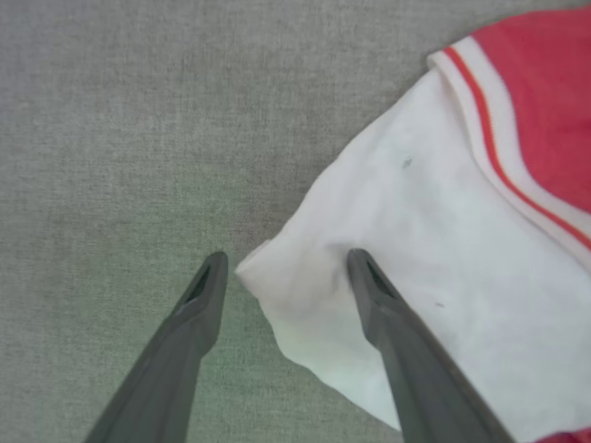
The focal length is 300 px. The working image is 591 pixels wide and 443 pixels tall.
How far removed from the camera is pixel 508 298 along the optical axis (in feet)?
0.382

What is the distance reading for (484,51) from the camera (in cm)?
10.9

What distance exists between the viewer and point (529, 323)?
11.8cm

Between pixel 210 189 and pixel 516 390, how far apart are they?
145 millimetres

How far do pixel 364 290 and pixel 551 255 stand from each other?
80 mm

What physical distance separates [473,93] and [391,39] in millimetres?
40

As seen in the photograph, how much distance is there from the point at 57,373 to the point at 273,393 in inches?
3.80

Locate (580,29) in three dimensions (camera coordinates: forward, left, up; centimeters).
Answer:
(9.9, -10.1, 6.8)

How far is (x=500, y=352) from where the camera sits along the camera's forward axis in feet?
0.387

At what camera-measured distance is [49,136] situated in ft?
0.414

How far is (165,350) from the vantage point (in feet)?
0.220

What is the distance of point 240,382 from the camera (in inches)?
4.98

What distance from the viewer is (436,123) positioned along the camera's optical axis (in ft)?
0.372

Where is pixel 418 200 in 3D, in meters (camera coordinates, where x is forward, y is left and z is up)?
(0.110, -0.045, 0.008)

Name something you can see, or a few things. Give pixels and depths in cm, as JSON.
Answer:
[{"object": "white sleeve", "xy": [422, 246], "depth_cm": 11.4}]
